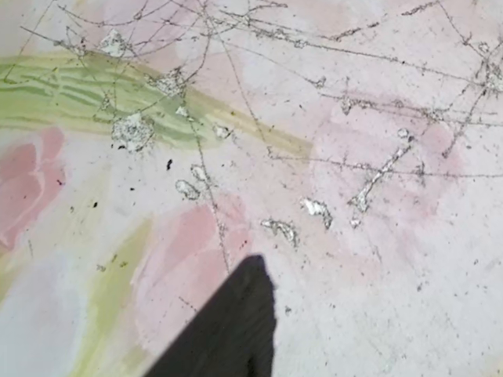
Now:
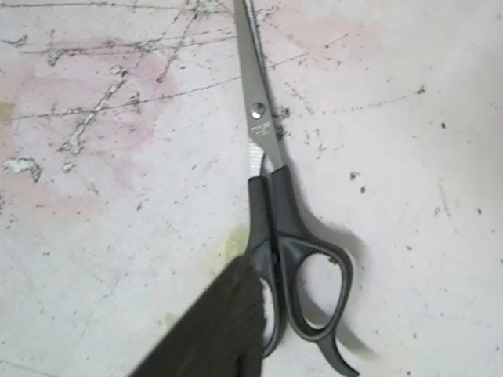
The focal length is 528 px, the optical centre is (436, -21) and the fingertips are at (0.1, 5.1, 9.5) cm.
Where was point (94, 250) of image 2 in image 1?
[375, 318]
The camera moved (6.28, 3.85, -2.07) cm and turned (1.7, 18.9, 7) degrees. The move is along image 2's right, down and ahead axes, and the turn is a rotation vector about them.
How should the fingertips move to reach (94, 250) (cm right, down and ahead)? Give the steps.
Match in image 1: (375, 318)
Lens distortion: small
Without the rotation = (375, 318) rotated by (-1.7, -18.9, -7) degrees = (231, 388)
Shift in y = 388 - 250 = 138 px
Pixels from centre = 388 - (-21) = 409 px
Depth = (focal length × move down - pixels from centre × move ahead) / shift = (528 × 3.85 - 409 × (-2.07)) / 138 = (2032.8 - (-846.63)) / 138 = 2879.43 / 138 = 20.9 cm
Right of the camera ≈ -13.6 cm
Down from the camera ≈ 10.0 cm
From the fingertips = (right, down, depth) - fingertips = (-13.6, 10.0, 20.9) - (0.1, 5.1, 9.5) = (-13.7, 4.9, 11.4) cm
Between the fingers? no
